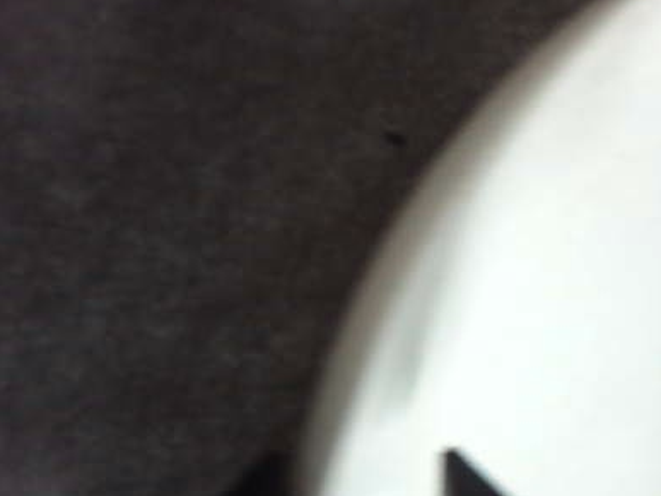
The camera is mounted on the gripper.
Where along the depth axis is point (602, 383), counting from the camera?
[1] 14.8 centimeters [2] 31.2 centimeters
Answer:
1
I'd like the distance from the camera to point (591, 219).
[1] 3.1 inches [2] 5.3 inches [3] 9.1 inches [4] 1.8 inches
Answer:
2
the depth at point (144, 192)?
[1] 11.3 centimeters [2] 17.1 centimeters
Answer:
1
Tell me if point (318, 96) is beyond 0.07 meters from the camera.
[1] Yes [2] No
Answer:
1
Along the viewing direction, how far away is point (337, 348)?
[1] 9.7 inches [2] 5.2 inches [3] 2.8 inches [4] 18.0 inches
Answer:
2
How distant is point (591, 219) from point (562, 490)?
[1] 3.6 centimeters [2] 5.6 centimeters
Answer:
2
